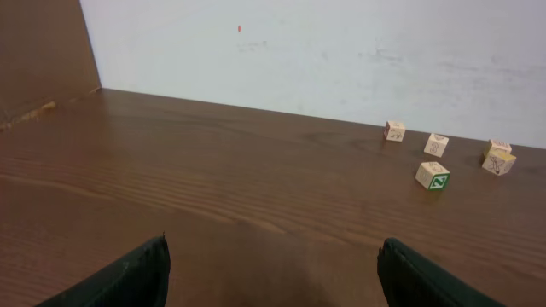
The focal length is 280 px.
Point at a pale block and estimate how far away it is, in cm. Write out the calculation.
Position in the image: (437, 143)
Opposite edges: (432, 155), (439, 136)
Size in pixels = sqrt((439 - 432)^2 + (155 - 136)^2) = 20 px
True size ≈ 3.6 cm
Depth = focal length * true size / size in pixels = 280 * 3.6 / 20 = 50.4 cm
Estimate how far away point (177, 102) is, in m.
0.634
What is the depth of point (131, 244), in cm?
29.3
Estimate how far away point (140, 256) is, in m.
0.077
